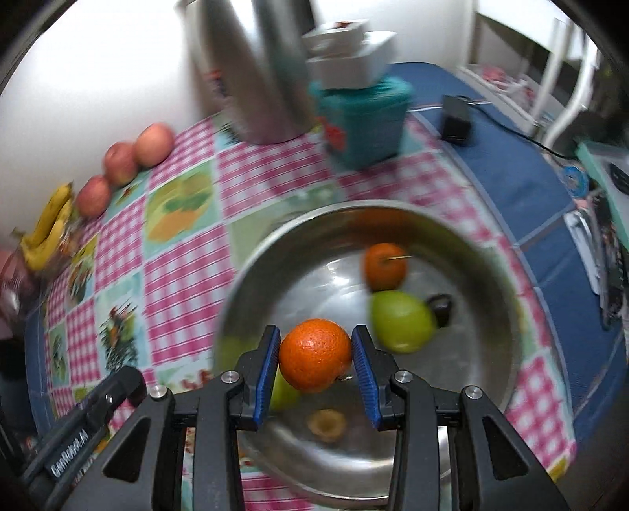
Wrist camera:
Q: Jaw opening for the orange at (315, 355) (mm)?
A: 38
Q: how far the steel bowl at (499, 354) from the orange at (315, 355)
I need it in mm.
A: 147
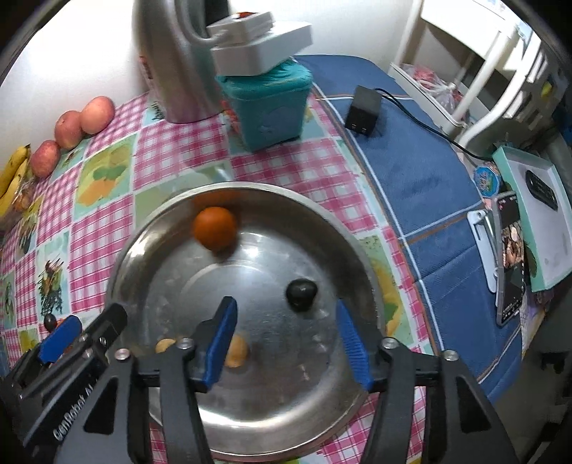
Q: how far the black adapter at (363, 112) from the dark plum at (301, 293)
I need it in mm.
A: 210
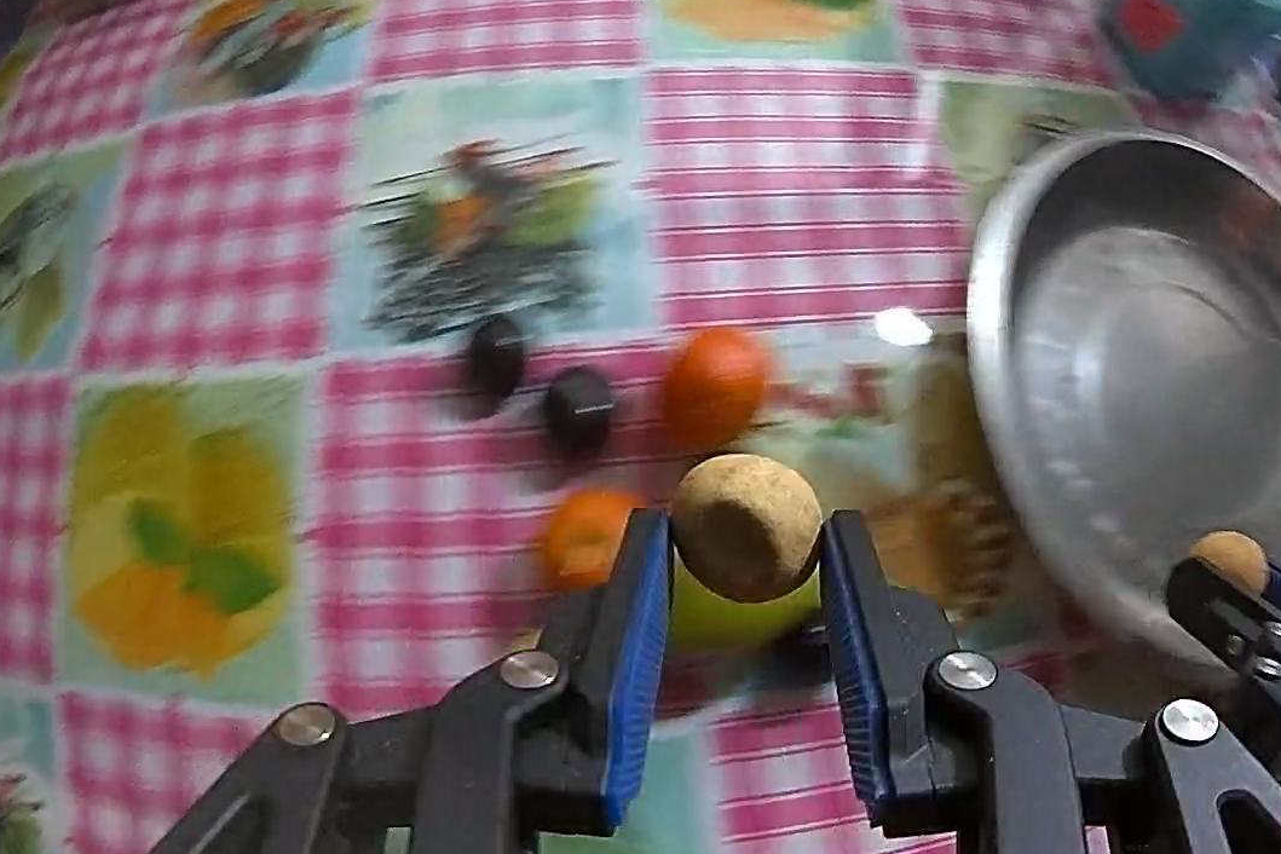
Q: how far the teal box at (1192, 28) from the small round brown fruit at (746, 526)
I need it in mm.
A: 343
